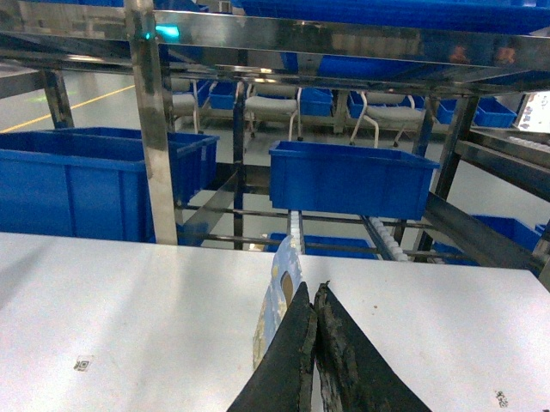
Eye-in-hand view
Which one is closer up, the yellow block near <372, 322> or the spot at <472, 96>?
No yellow block in this image
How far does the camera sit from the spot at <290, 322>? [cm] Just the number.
8.1
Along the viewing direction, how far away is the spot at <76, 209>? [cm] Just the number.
64.4
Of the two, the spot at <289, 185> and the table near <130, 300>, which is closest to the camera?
table near <130, 300>
